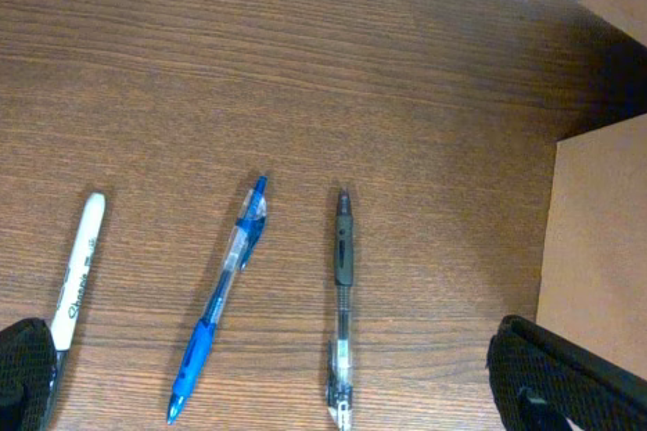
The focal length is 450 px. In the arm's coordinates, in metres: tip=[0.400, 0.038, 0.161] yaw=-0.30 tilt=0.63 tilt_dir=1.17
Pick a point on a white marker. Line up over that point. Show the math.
White marker: at (64, 320)
Where the gripper would land: (257, 289)
Error right in the image ≈ -0.104 m
Error up in the image ≈ -0.015 m
Image right, in the arm's axes = (cos(yaw), sin(yaw)) = (cos(-0.30), sin(-0.30)) = (0.955, -0.296)
Image up, in the arm's axes = (-sin(yaw), cos(yaw)) = (0.296, 0.955)
Move = error right × image right + error up × image up = -0.104 × (0.955, -0.296) + (-0.015) × (0.296, 0.955) = (-0.104, 0.016) m
Goal = tip + move = (0.400, 0.038) + (-0.104, 0.016) = (0.296, 0.054) m
Length of the move = √((-0.104)² + 0.016²) = 0.105 m
Lined up to begin with (within 0.02 m)? 0.105 ≥ 0.02, so no
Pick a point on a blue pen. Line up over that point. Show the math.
Blue pen: at (252, 215)
Where the gripper would land: (257, 289)
Error right in the image ≈ -0.004 m
Error up in the image ≈ 0.043 m
Image right, in the arm's axes = (cos(yaw), sin(yaw)) = (cos(-0.30), sin(-0.30)) = (0.955, -0.296)
Image up, in the arm's axes = (-sin(yaw), cos(yaw)) = (0.296, 0.955)
Move = error right × image right + error up × image up = -0.004 × (0.955, -0.296) + 0.043 × (0.296, 0.955) = (0.009, 0.042) m
Goal = tip + move = (0.400, 0.038) + (0.009, 0.042) = (0.409, 0.080) m
Length of the move = √(0.009² + 0.042²) = 0.043 m
Lined up to begin with (within 0.02 m)? 0.043 ≥ 0.02, so no
